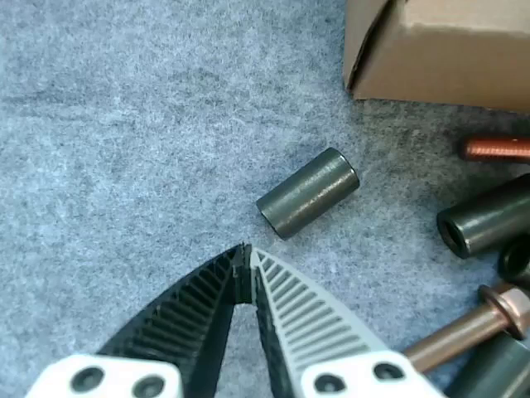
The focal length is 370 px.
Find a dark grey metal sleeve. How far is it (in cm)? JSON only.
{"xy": [308, 203], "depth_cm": 12.4}
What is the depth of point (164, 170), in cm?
14.2
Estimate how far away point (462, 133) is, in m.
0.14
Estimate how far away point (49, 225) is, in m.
0.14
